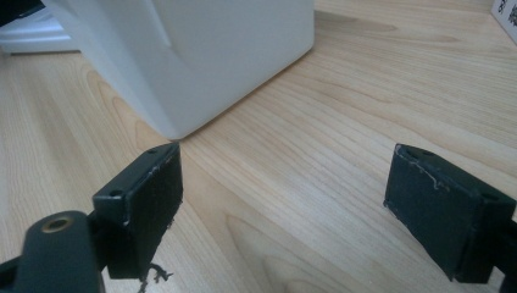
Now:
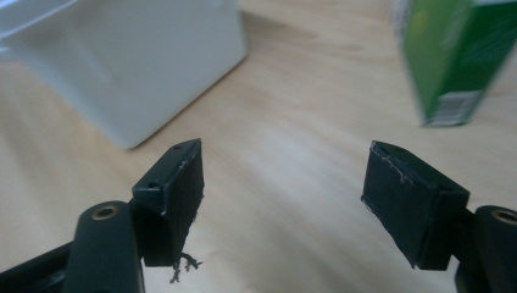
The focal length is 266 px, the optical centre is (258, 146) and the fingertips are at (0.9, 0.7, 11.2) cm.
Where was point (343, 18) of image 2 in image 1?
[425, 11]
